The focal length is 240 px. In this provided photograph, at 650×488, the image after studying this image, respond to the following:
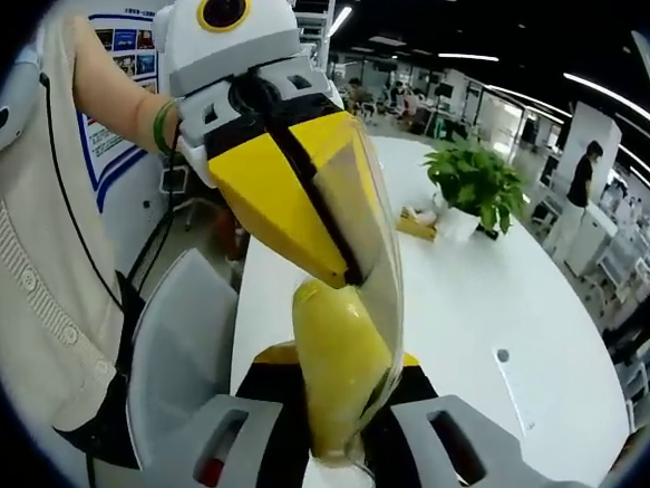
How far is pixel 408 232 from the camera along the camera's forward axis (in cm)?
73.7

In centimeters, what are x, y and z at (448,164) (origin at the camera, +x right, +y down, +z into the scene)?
(36.8, -23.7, 60.5)

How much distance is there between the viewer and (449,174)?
0.617 meters

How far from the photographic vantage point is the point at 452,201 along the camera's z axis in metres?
0.639

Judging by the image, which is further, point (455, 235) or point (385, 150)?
point (385, 150)

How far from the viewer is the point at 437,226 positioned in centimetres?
72.6

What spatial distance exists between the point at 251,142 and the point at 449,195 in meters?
0.717

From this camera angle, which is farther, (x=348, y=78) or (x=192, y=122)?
(x=348, y=78)

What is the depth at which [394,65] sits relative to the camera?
440.4 cm

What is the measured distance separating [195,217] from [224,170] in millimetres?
2335

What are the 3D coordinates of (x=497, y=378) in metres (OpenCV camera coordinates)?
(0.385, 0.309, 0.360)

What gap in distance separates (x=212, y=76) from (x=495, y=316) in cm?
71.4

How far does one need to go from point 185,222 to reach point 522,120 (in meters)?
6.701

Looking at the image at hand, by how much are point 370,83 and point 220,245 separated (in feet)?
17.424

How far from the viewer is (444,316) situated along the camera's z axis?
502mm

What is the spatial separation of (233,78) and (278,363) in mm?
141

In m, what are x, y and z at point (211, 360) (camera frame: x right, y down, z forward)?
(-0.231, 0.233, 0.393)

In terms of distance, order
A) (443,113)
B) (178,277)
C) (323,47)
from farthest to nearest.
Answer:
(443,113), (323,47), (178,277)

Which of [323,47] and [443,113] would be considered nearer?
[323,47]

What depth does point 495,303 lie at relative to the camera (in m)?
0.526

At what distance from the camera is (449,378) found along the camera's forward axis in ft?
1.248

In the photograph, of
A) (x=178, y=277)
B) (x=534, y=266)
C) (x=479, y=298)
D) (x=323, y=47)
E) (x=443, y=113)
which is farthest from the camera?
(x=443, y=113)

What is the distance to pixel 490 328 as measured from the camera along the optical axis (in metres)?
0.464
